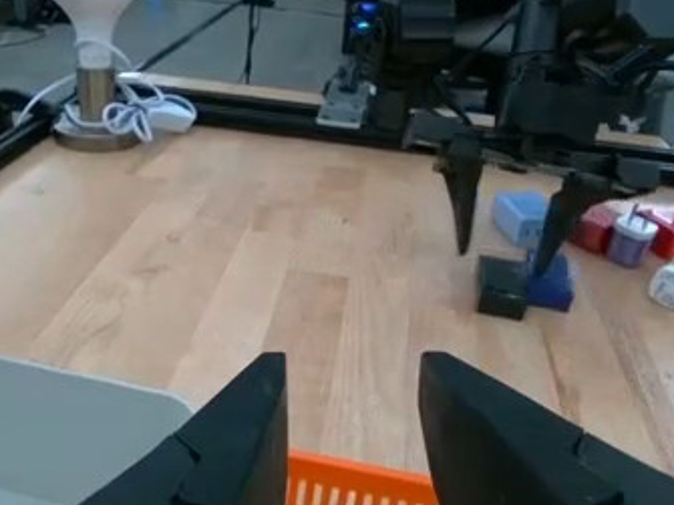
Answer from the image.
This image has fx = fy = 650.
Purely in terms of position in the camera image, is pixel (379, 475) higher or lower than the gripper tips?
Pixel (379, 475) is lower in the camera image.
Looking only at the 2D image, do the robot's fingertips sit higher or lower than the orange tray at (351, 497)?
In the 2D image, the robot's fingertips appear higher than the orange tray at (351, 497).
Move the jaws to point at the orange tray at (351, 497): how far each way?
Shift 0.015 m right and 0.132 m down.
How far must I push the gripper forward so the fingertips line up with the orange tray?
About 0.127 m along the axis.
